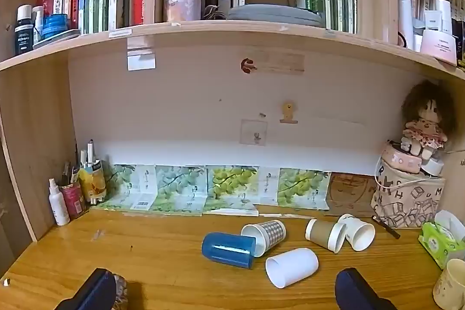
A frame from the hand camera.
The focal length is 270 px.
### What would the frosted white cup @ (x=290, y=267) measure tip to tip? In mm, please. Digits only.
102

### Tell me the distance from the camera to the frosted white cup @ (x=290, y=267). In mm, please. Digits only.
463

